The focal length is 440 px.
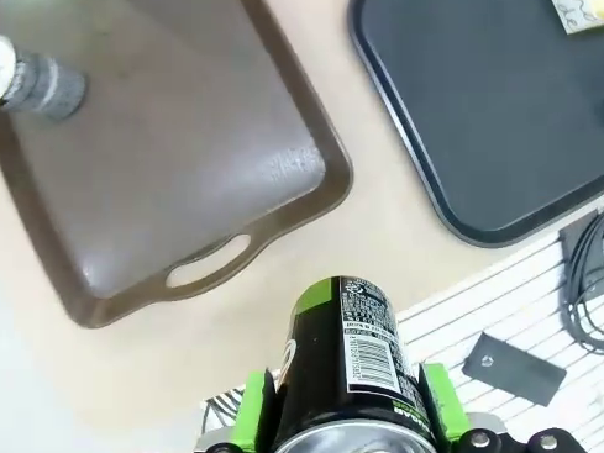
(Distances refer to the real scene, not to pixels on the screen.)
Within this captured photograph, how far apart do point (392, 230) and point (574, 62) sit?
0.800 feet

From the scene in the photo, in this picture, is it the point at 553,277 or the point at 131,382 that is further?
the point at 553,277

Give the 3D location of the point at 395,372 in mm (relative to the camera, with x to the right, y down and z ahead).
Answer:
(25, 39, 113)

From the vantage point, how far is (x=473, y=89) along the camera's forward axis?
0.36 metres

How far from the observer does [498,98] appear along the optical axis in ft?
1.17

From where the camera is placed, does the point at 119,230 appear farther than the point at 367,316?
Yes

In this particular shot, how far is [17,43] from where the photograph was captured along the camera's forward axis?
36.0cm

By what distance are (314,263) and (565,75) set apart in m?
0.29

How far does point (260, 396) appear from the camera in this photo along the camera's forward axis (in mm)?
117

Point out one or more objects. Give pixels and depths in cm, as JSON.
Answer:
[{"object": "dark can", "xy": [345, 349], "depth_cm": 12.0}]

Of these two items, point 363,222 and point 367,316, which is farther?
point 363,222

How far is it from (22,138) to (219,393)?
12.36 inches

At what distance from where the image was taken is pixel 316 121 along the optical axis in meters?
0.36

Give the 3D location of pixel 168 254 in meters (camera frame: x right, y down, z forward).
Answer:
(-0.118, 0.023, 0.381)

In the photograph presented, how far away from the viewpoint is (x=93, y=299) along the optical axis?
38.7cm

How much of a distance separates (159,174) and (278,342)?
182mm

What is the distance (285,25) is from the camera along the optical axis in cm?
35.7

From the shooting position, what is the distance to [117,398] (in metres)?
0.41
